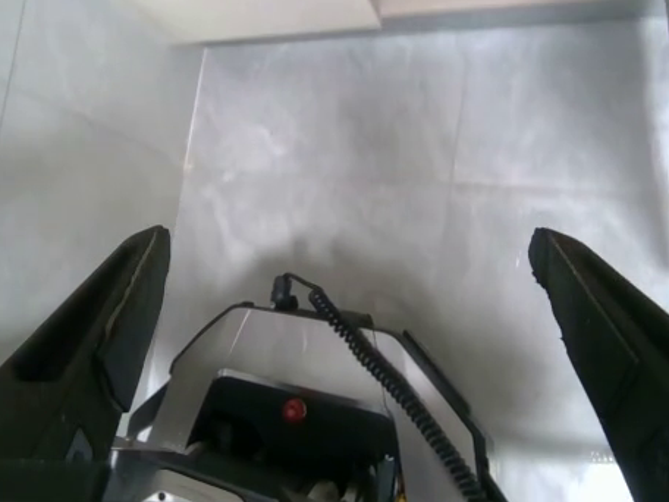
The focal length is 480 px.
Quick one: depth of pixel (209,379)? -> The depth is 62 cm.
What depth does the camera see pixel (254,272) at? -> Maybe 96 cm.
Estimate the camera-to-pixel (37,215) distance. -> Maybe 74 cm.
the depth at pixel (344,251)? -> Depth: 89 cm.
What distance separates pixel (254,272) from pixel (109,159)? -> 34 cm or so.
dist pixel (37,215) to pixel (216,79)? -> ~47 cm
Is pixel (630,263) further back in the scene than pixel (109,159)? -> No
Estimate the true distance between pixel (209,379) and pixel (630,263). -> It comes to 63 cm.
